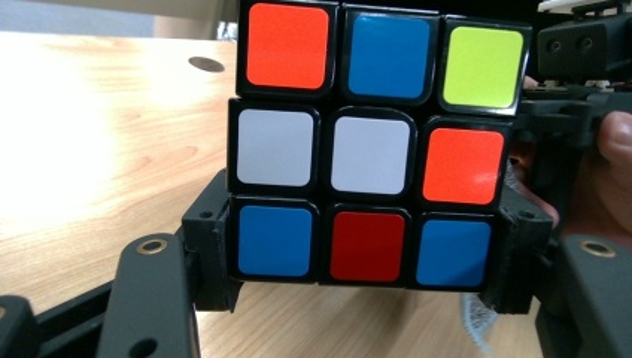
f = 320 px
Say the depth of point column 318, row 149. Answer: 75 mm.
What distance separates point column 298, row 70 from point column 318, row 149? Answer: 18 mm.
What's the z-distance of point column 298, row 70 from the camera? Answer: 71 mm.
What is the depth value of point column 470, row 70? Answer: 71 mm.
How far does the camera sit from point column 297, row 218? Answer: 78 mm.
